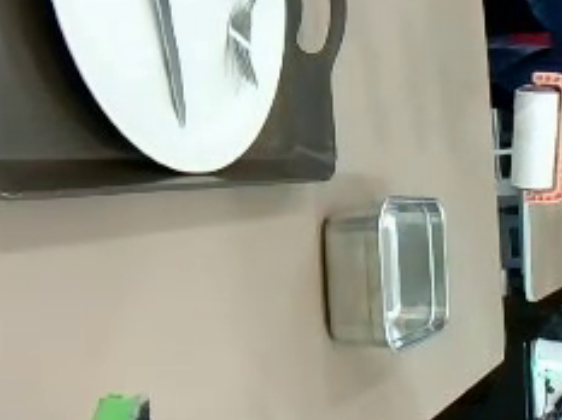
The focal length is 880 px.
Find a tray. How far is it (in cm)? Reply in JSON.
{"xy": [32, 133], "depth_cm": 39.6}
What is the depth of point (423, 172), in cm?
98.6
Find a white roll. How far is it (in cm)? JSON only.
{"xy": [536, 109], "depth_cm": 87.1}
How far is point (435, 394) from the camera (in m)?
0.963
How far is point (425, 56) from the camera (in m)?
1.018
